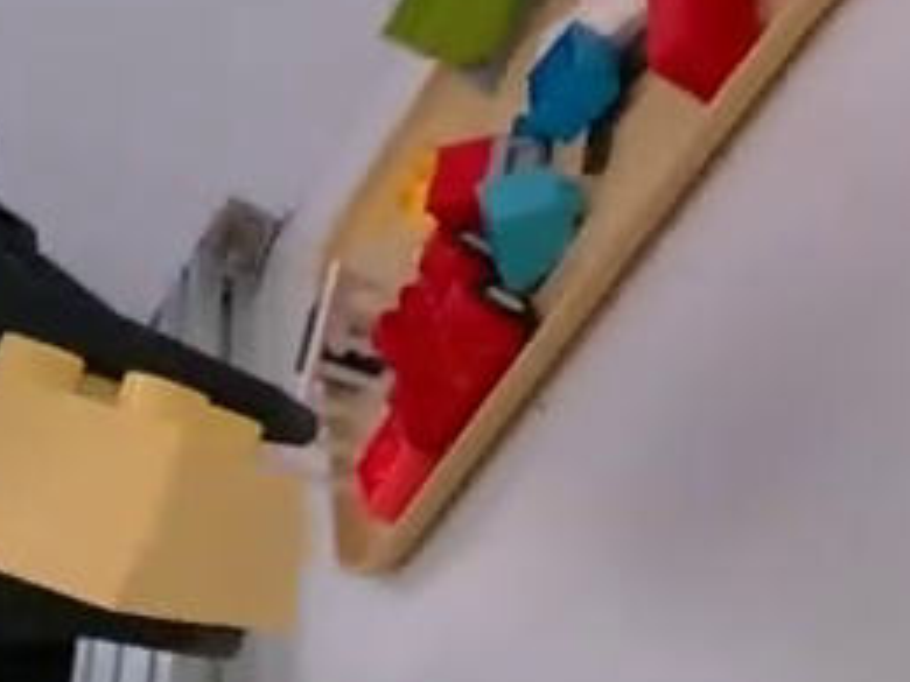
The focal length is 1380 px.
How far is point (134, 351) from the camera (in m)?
0.161
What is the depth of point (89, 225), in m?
0.858
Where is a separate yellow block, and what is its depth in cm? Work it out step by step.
Pixel: (131, 498)
Opposite edges: (69, 593), (141, 377)
Size in the image = sqrt((141 - 69)^2 + (593 - 377)^2) = 228 px
Physical size ≈ 2.3 cm
Depth = focal length * physical size / size in the image = 1380 * 2.3 / 228 = 13.9 cm
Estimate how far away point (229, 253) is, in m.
0.857
